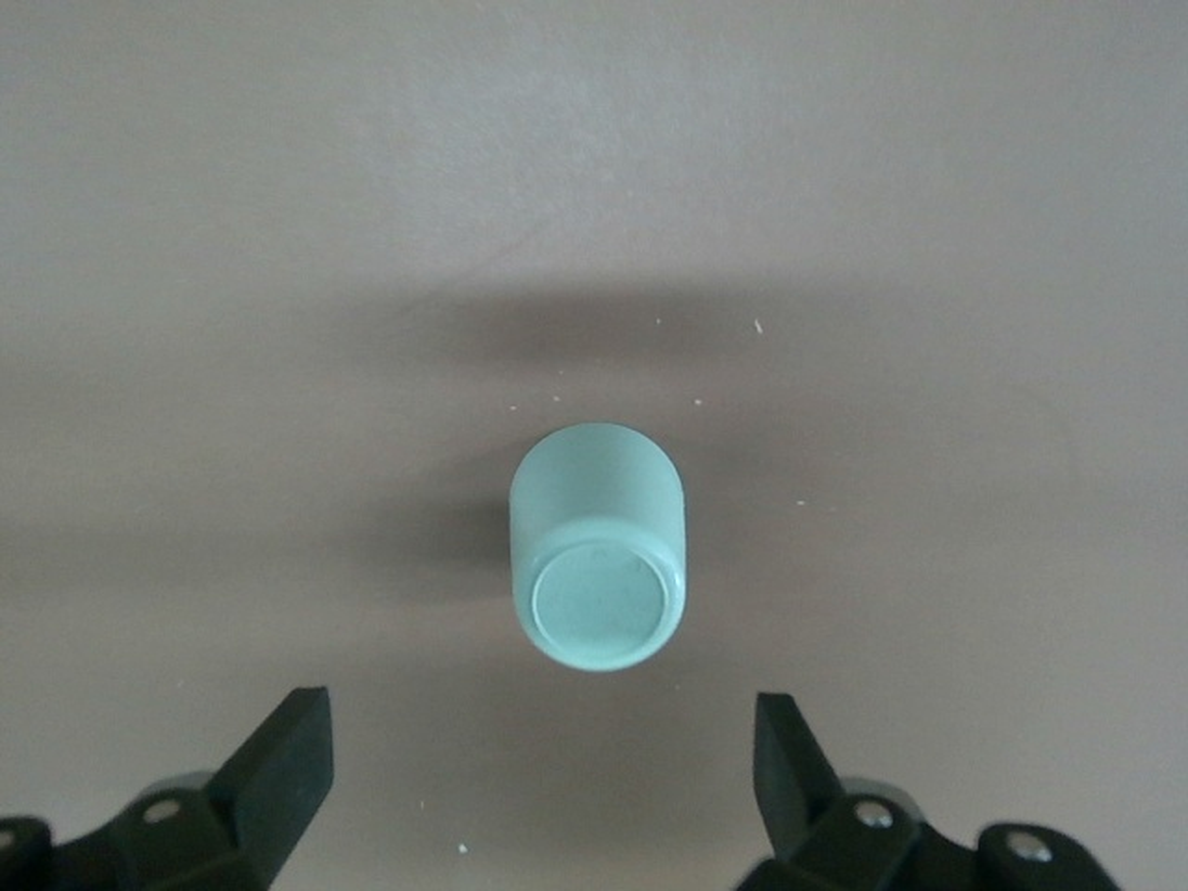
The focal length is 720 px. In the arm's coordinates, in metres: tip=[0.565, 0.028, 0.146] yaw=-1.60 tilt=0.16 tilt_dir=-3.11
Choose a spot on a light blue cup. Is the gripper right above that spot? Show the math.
Light blue cup: at (596, 487)
Going straight down, the gripper lands at: (560, 578)
Error right in the image ~ 0.012 m
Error up in the image ~ 0.020 m
Image right, in the arm's axes = (cos(yaw), sin(yaw)) = (cos(-1.60), sin(-1.60)) = (-0.029, -1.000)
Image up, in the arm's axes = (-sin(yaw), cos(yaw)) = (1.000, -0.029)
Move = error right * image right + error up * image up = 0.012 * (-0.029, -1.000) + 0.020 * (1.000, -0.029) = (0.020, -0.013) m
Goal = tip + move = (0.565, 0.028) + (0.020, -0.013) = (0.585, 0.015) m
Length of the move = sqrt(0.020**2 + (-0.013)**2) = 0.024 m
Lined up (within 0.02 m)? 0.024 >= 0.02, so no
